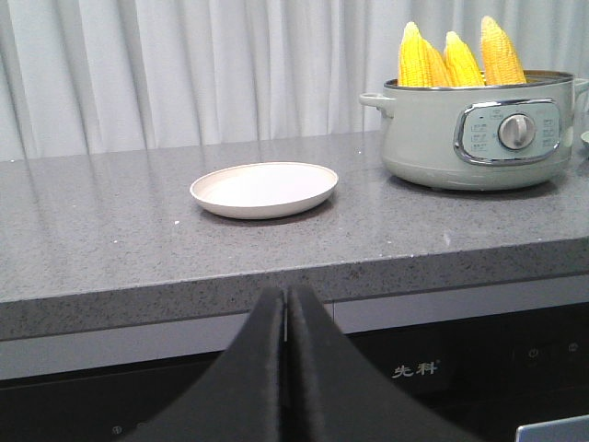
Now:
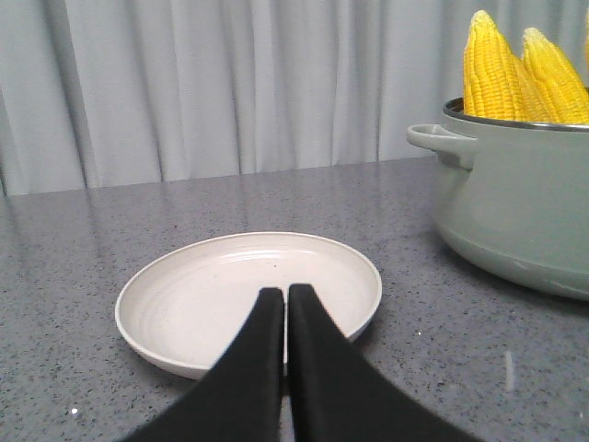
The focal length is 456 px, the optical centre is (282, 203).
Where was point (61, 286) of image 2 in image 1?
[149, 193]
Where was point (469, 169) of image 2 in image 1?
[392, 117]
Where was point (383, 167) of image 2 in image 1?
[366, 135]
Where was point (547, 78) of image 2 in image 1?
[455, 65]
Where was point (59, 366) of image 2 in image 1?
[161, 219]
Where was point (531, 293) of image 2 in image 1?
[428, 190]
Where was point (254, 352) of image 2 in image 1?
on the gripper
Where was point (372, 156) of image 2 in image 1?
[359, 128]
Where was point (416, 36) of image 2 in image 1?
[390, 36]
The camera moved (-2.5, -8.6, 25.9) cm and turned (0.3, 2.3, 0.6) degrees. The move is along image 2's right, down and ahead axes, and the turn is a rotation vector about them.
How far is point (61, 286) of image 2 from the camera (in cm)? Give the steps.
In image 1: (149, 193)
Lens distortion: small
With the camera's turn undone = (149, 193) rotated by (-0.3, -2.3, -0.6) degrees = (129, 197)
Disparity in y = 197 - 286 = -89 px
Pixels from centre = 197 - 203 = -6 px
Depth = (focal length × move down - pixels from centre × move ahead) / disparity = (456 × (-8.6) - (-6) × 25.9) / (-89) = (-3921.6 - (-155.4)) / (-89) = -3766.2 / (-89) = 42.3 cm
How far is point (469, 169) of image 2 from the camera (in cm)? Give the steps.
In image 1: (392, 117)
Lens distortion: small
With the camera's turn undone = (392, 117) rotated by (-0.3, -2.3, -0.6) degrees = (372, 119)
Disparity in x = 372 - 469 = -97 px
Pixels from centre = 372 - 282 = 90 px
Depth = (focal length × move right - pixels from centre × move ahead) / disparity = (456 × (-2.5) - 90 × 25.9) / (-97) = (-1140 - 2331) / (-97) = -3471 / (-97) = 35.8 cm
